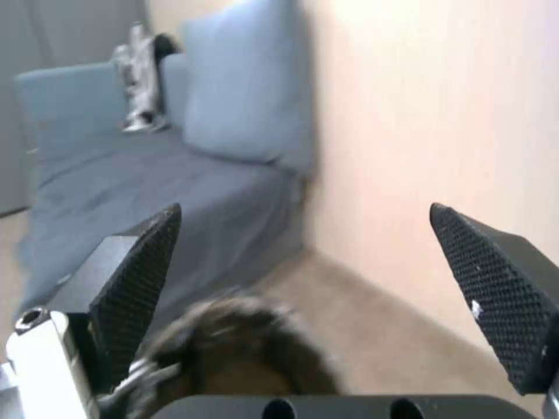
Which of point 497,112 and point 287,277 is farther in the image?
point 287,277

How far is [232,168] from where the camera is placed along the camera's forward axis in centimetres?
95.8

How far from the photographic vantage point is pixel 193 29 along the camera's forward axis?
98.4 centimetres

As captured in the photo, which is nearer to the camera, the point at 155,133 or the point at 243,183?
the point at 243,183

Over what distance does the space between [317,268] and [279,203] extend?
0.775 feet

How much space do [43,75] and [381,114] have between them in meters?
1.737

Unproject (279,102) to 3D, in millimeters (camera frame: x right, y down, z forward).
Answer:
(-1, -234, 833)

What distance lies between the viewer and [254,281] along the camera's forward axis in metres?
0.964

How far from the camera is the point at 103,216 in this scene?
760 mm

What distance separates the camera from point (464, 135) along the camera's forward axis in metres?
0.590

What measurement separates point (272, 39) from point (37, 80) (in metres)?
1.454

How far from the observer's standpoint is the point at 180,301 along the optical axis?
753 mm

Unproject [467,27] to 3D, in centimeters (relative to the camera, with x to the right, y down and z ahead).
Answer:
(35.2, -25.6, 52.6)

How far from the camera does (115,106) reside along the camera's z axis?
1.669m

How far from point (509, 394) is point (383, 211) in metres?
0.417

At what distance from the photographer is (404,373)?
67.8 centimetres

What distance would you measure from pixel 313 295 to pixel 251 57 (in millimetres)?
576

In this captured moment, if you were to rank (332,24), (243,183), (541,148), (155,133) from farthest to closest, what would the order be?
(155,133) → (243,183) → (332,24) → (541,148)

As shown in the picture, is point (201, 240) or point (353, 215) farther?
point (353, 215)

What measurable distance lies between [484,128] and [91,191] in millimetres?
1075

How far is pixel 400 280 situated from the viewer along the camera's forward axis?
2.748 ft

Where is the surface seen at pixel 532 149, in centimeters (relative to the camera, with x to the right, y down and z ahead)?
(46.3, -8.2, 51.4)

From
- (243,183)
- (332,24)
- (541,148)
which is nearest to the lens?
(541,148)
